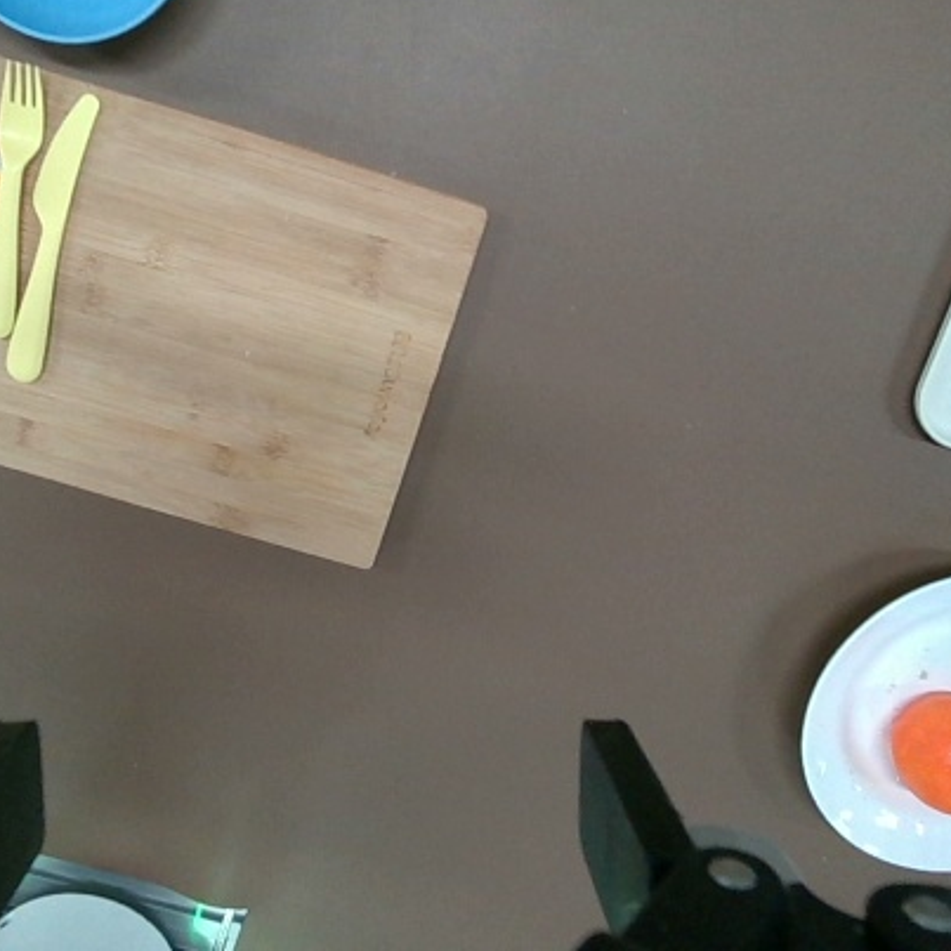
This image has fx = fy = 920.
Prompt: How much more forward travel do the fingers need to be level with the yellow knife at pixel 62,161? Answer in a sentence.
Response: Counting only the direction the gripper points, the yellow knife at pixel 62,161 is ahead of the jaw tips by 37.5 cm.

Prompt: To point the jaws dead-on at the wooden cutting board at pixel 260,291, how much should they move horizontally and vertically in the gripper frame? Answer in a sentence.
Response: The lateral and vertical move bringing the gripper in line with the wooden cutting board at pixel 260,291 is 5.6 cm to the left and 9.0 cm up.

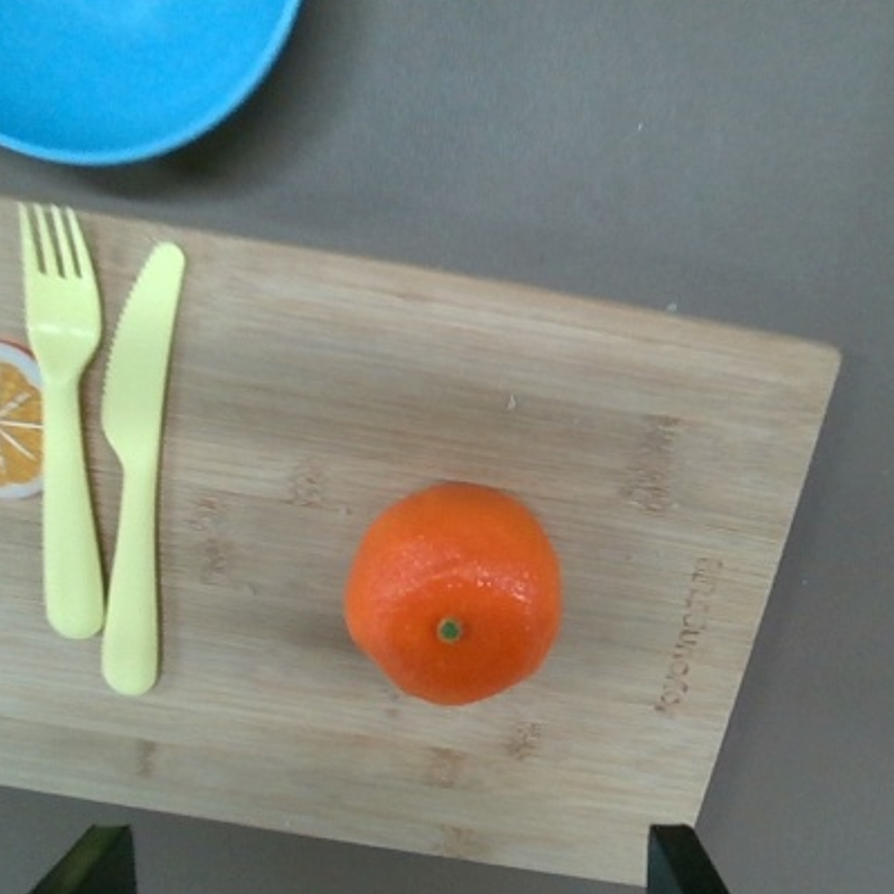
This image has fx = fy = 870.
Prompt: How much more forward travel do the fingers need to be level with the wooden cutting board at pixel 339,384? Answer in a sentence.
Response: Counting only the direction the gripper points, the wooden cutting board at pixel 339,384 is ahead of the jaw tips by 15.6 cm.

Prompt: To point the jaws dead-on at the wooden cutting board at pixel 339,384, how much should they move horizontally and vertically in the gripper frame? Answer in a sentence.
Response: The lateral and vertical move bringing the gripper in line with the wooden cutting board at pixel 339,384 is 2.9 cm to the left and 9.6 cm up.

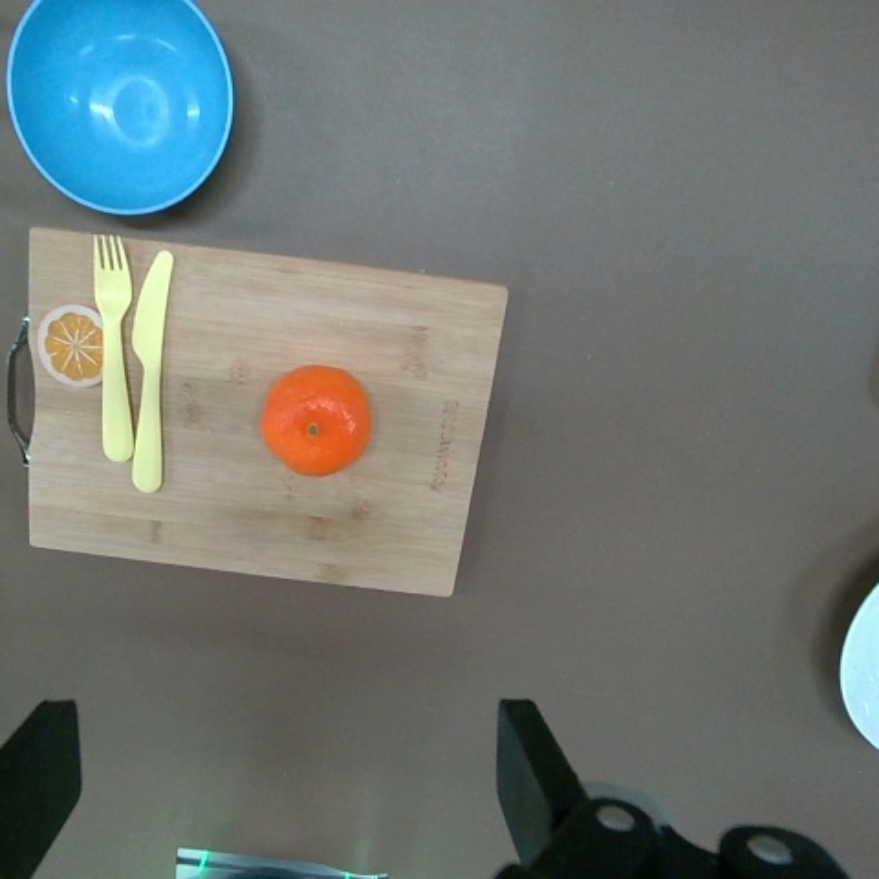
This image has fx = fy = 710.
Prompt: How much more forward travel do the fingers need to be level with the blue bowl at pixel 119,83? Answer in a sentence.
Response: Counting only the direction the gripper points, the blue bowl at pixel 119,83 is ahead of the jaw tips by 31.8 cm.

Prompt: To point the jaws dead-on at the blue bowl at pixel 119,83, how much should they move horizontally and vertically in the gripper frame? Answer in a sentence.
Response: The lateral and vertical move bringing the gripper in line with the blue bowl at pixel 119,83 is 13.0 cm to the left and 27.2 cm up.

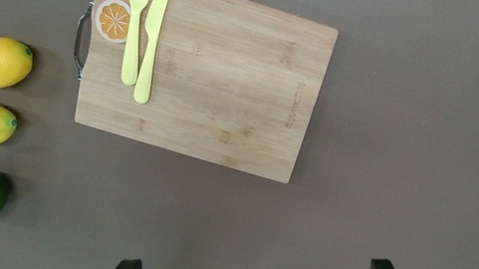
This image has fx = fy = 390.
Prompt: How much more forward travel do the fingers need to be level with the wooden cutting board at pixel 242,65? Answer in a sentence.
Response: Counting only the direction the gripper points, the wooden cutting board at pixel 242,65 is ahead of the jaw tips by 38.7 cm.

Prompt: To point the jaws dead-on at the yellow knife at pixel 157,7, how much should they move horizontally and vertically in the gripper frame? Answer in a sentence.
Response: The lateral and vertical move bringing the gripper in line with the yellow knife at pixel 157,7 is 15.7 cm to the left and 18.4 cm up.

